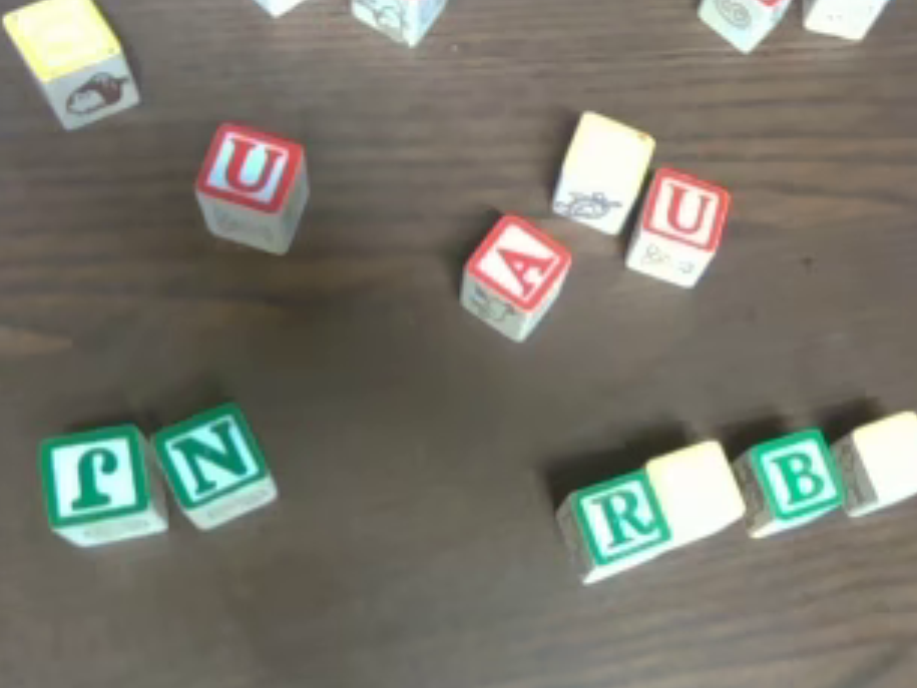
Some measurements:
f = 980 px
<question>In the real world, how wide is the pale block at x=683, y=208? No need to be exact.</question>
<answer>3 centimeters.</answer>
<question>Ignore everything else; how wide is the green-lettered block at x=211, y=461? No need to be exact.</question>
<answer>3 centimeters.</answer>
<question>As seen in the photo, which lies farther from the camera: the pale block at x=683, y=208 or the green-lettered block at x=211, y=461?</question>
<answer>The pale block.</answer>
